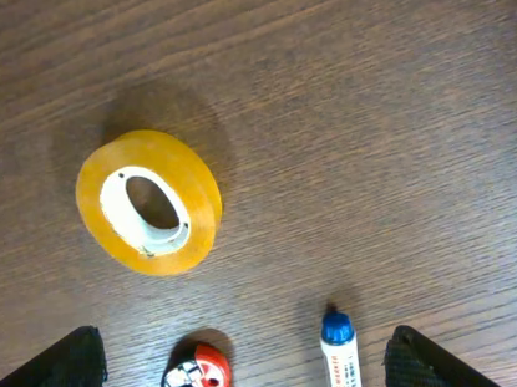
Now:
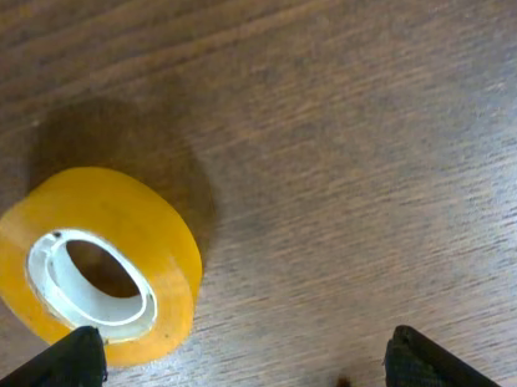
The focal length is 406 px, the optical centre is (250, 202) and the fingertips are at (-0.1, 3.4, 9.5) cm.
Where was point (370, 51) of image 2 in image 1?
[337, 46]
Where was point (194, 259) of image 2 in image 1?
[217, 200]
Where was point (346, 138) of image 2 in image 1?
[323, 108]
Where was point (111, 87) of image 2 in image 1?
[161, 73]
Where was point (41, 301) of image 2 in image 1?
[108, 222]
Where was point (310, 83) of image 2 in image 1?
[297, 69]
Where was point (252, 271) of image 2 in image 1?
[258, 210]
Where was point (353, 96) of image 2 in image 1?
[326, 77]
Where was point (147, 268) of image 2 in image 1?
[185, 196]
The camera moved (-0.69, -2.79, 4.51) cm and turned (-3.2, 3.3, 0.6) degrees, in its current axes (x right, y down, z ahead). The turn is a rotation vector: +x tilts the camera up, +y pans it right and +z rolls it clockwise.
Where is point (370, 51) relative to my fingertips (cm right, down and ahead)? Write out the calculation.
Same point in image 1: (337, 46)
Lens distortion: small
Without the rotation = (337, 46) rotated by (3.2, -3.3, -0.6) degrees = (313, 20)
Shift in x = 313 - 370 = -57 px
Pixels from centre = 313 - 250 = 63 px
Depth = (focal length * move right - pixels from centre * move ahead) / shift = (406 * (-0.69) - 63 * 4.51) / (-57) = (-280.14 - 284.13) / (-57) = -564.27 / (-57) = 9.9 cm
Right of the camera = (x - centre x) * depth / focal length = (370 - 250) * 9.9 / 406 = 2.9 cm
Down from the camera = (y - centre y) * depth / focal length = (51 - 202) * 9.9 / 406 = -3.7 cm
Offset = (right, down, depth) - fingertips = (2.9, -3.7, 9.9) - (-0.1, 3.4, 9.5) = (3.0, -7.1, 0.4) cm
Between the fingers? no
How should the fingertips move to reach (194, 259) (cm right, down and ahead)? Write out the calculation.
Same point in image 1: (217, 200)
Lens distortion: small
Without the rotation = (217, 200) rotated by (3.2, -3.3, -0.6) degrees = (193, 178)
Shift in y = 178 - 259 = -81 px
Pixels from centre = 178 - 202 = -24 px
Depth = (focal length * move down - pixels from centre * move ahead) / shift = (406 * (-2.79) - (-24) * 4.51) / (-81) = (-1132.74 - (-108.24)) / (-81) = -1024.5 / (-81) = 12.6 cm
Right of the camera = (x - centre x) * depth / focal length = (194 - 250) * 12.6 / 406 = -1.7 cm
Down from the camera = (y - centre y) * depth / focal length = (259 - 202) * 12.6 / 406 = 1.8 cm
Offset = (right, down, depth) - fingertips = (-1.7, 1.8, 12.6) - (-0.1, 3.4, 9.5) = (-1.6, -1.6, 3.1) cm
Between the fingers? no
